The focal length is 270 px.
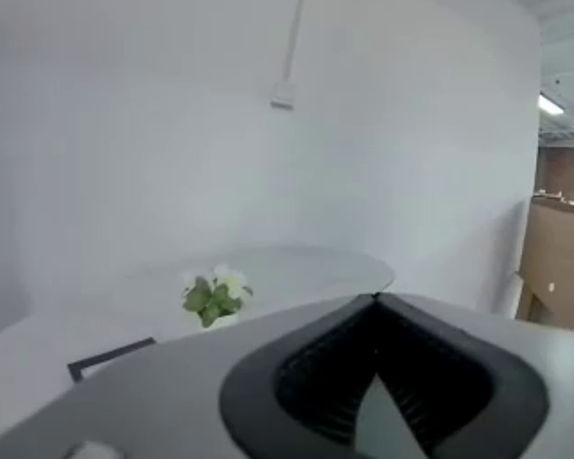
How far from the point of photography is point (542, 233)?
4.075ft

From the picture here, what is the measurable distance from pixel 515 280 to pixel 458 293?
76.2 centimetres

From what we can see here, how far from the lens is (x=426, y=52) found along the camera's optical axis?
1.048m

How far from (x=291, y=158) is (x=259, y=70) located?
0.361 metres

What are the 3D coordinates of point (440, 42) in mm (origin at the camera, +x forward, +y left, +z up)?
(1047, -776, 998)

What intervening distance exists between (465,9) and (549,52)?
182.1 cm

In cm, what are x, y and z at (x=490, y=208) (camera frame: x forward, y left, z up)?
(142.2, -129.3, 7.8)

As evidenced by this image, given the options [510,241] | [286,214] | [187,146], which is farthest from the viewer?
[510,241]

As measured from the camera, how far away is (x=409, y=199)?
4.035ft

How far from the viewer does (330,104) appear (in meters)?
1.022

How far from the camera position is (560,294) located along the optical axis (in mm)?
1002

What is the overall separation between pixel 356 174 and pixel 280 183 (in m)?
0.331

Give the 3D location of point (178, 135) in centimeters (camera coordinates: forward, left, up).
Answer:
(93.5, 39.3, 31.0)

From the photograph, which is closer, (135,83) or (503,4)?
(135,83)

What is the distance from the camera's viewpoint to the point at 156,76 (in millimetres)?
864

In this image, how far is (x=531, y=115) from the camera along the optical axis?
136.8cm

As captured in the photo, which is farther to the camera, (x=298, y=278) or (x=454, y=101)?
(x=454, y=101)

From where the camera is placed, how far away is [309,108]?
3.309 feet

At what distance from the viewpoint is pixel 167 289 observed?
70.2cm

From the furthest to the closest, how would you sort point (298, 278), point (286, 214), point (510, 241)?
1. point (510, 241)
2. point (286, 214)
3. point (298, 278)

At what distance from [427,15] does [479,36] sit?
1.551 feet

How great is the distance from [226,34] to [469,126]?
1.346m
